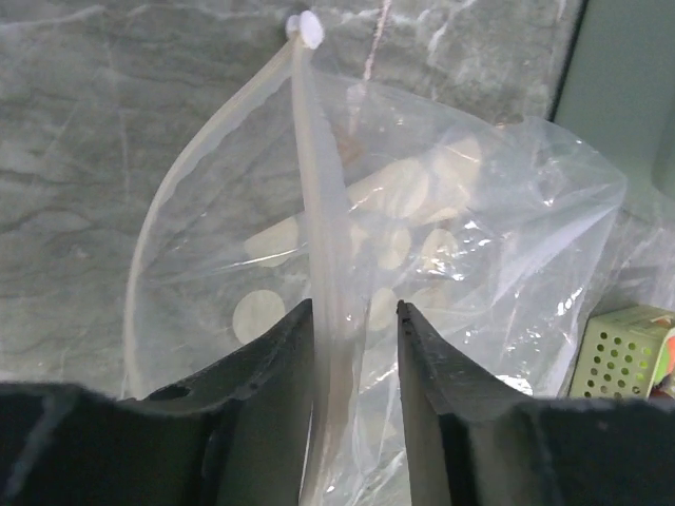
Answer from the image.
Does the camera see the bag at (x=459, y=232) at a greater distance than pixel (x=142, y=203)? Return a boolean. true
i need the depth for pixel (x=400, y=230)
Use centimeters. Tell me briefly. From the viewpoint of this photo, pixel (x=400, y=230) is 26.9 cm away.
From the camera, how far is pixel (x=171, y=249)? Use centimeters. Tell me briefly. In camera coordinates, pixel (x=171, y=249) has a depth of 19.9 cm.
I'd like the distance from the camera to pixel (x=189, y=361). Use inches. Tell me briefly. The range from the camera to pixel (x=189, y=361) is 8.6 in.
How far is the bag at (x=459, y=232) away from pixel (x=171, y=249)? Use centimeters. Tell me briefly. Going straight from the bag at (x=459, y=232) to pixel (x=171, y=249) covers 18.4 cm.
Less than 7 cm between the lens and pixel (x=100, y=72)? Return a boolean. false
